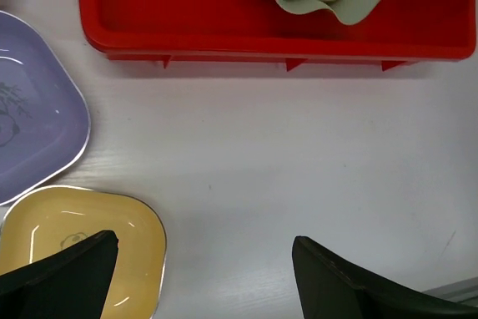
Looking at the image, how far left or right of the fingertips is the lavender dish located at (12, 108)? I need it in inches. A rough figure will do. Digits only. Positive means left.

7

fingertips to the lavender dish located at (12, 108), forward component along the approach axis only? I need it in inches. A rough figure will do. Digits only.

7

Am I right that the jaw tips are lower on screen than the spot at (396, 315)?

no

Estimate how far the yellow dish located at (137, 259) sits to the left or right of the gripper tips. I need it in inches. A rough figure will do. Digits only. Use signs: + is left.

3

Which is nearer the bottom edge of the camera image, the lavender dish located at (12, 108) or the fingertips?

the fingertips

